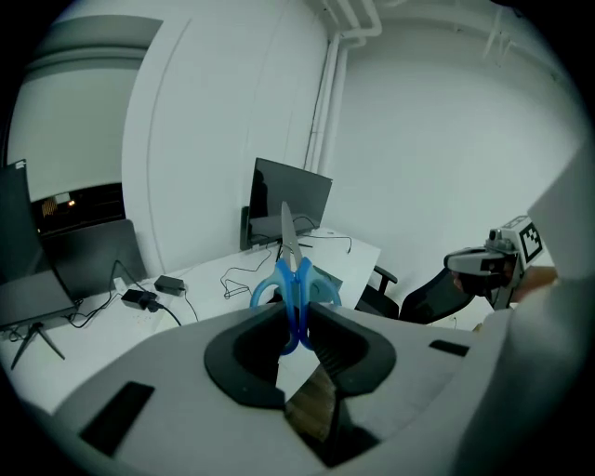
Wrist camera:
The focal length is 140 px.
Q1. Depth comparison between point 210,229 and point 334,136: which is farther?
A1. point 334,136

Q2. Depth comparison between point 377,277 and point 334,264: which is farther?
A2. point 377,277

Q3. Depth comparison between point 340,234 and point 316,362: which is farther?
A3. point 340,234

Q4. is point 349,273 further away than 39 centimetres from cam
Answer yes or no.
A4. yes

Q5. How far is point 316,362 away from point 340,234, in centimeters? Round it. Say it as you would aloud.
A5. one hundred thirteen centimetres

